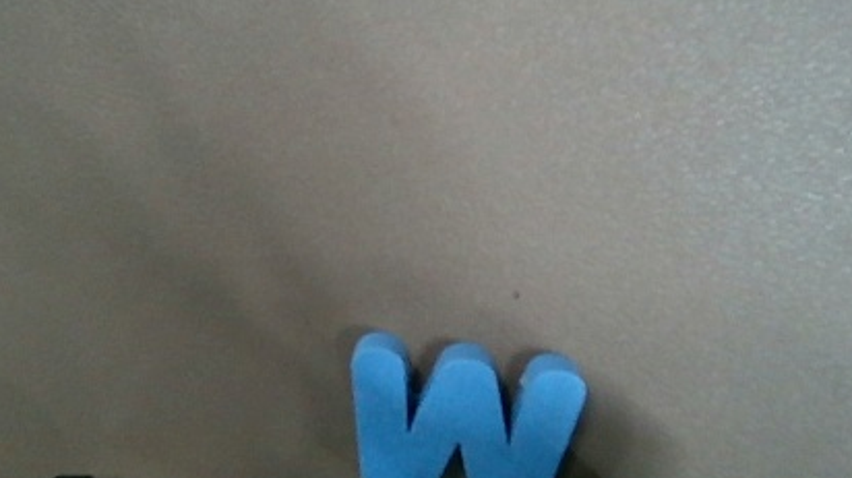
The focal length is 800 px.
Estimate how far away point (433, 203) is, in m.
0.131
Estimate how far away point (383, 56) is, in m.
0.127
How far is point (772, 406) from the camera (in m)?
0.134
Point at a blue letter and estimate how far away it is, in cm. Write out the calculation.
Pixel: (408, 443)
Edge pixels: (356, 422), (566, 448)
Apparent size = sqrt((566 - 356)^2 + (448 - 422)^2) = 212 px
Real size ≈ 3.5 cm
Distance from the camera = focal length * real size / apparent size = 800 * 3.5 / 212 = 13.2 cm
